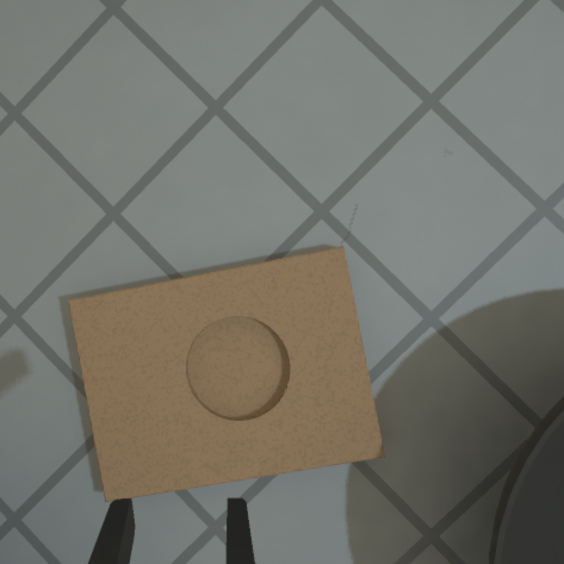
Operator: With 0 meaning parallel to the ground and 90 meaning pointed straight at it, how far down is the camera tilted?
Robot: 88 deg
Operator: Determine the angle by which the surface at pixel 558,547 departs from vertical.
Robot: 55 deg
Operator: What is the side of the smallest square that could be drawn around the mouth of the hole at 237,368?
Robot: 1.3 in
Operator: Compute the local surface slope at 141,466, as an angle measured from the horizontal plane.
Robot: 0 deg
